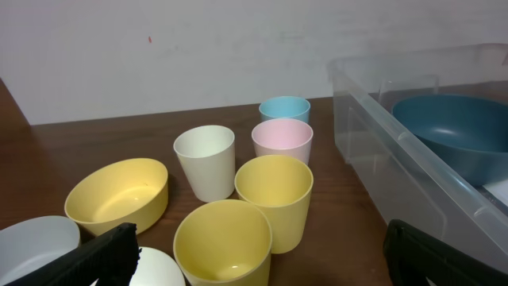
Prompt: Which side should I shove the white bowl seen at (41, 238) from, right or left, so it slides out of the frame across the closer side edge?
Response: right

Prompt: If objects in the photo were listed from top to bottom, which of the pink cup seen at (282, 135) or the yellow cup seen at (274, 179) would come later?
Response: the yellow cup

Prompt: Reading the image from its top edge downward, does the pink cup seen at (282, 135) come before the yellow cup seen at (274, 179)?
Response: yes

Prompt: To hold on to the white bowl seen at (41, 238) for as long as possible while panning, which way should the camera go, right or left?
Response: left

